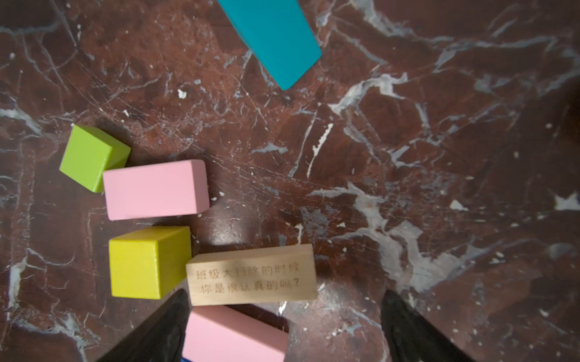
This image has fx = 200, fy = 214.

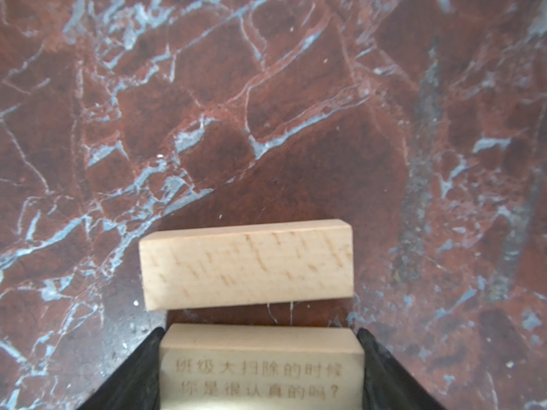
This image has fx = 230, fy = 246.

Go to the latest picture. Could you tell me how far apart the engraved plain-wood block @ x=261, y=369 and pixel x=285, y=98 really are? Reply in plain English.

A string stretched from the engraved plain-wood block @ x=261, y=369 to pixel x=285, y=98 would measure 94 millimeters.

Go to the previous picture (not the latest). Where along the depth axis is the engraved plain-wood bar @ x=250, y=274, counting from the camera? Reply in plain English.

Looking through the camera, the engraved plain-wood bar @ x=250, y=274 is about 116 millimeters away.

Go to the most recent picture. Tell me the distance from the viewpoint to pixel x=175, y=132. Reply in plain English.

Pixel x=175, y=132 has a depth from the camera of 90 millimeters.

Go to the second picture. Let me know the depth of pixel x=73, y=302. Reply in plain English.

The distance between the lens and pixel x=73, y=302 is 92 millimeters.

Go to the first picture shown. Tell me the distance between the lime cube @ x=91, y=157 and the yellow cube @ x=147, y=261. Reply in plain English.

Going straight from the lime cube @ x=91, y=157 to the yellow cube @ x=147, y=261 covers 73 millimeters.

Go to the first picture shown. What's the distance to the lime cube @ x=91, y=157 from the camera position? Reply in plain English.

The distance between the lens and the lime cube @ x=91, y=157 is 126 millimeters.

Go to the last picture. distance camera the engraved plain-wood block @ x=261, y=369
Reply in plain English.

Relative to the camera, the engraved plain-wood block @ x=261, y=369 sits at a depth of 80 millimeters.

